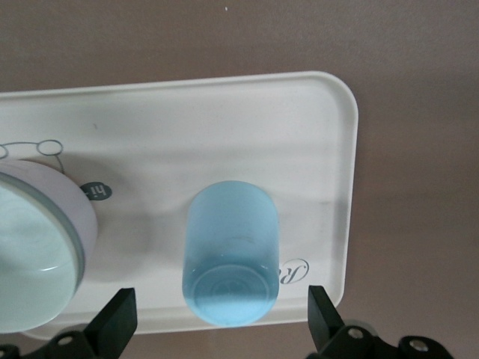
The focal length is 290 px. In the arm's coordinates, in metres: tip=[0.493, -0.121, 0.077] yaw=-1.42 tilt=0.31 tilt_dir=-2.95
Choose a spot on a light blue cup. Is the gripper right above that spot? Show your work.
Light blue cup: pixel (231, 261)
Spot straight below the gripper: (223, 292)
Gap right in the picture ≈ 0.005 m
Gap up in the picture ≈ 0.020 m
Picture right, in the arm's axes = (cos(yaw), sin(yaw)) = (cos(-1.42), sin(-1.42)) = (0.150, -0.989)
Picture up, in the arm's axes = (-sin(yaw), cos(yaw)) = (0.989, 0.150)
Move = gap right · picture right + gap up · picture up = 0.005 · (0.150, -0.989) + 0.020 · (0.989, 0.150) = (0.021, -0.002) m
Goal = tip + move = (0.493, -0.121) + (0.021, -0.002) = (0.514, -0.123) m
Length of the move = √(0.021² + (-0.002)²) = 0.021 m
Lined up (within 0.02 m)? 0.021 ≥ 0.02, so no
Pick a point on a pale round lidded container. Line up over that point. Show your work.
Pale round lidded container: pixel (34, 250)
Spot straight below the gripper: (223, 292)
Gap right in the picture ≈ -0.154 m
Gap up in the picture ≈ -0.014 m, ignoring height (the point only appears above the landing spot because of the viewpoint)
Picture right, in the arm's axes = (cos(yaw), sin(yaw)) = (cos(-1.42), sin(-1.42)) = (0.150, -0.989)
Picture up, in the arm's axes = (-sin(yaw), cos(yaw)) = (0.989, 0.150)
Move = gap right · picture right + gap up · picture up = -0.154 · (0.150, -0.989) + (-0.014) · (0.989, 0.150) = (-0.037, 0.150) m
Goal = tip + move = (0.493, -0.121) + (-0.037, 0.150) = (0.456, 0.029) m
Length of the move = √((-0.037)² + 0.150²) = 0.154 m
Lined up before moving (within 0.02 m)? 0.154 ≥ 0.02, so no
